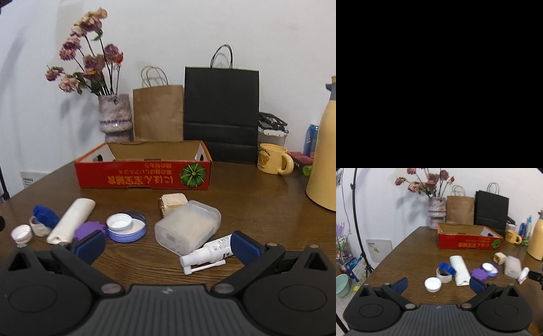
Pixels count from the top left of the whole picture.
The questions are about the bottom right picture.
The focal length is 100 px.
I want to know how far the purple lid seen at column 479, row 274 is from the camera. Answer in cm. 25.9 centimetres
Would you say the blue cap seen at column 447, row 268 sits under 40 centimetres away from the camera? yep
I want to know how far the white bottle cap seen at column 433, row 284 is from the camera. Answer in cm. 22.9 centimetres
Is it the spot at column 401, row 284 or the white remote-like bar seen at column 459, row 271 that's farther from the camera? the white remote-like bar seen at column 459, row 271
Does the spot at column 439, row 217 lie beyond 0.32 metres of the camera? yep
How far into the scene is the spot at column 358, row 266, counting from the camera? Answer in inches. 37.9 inches
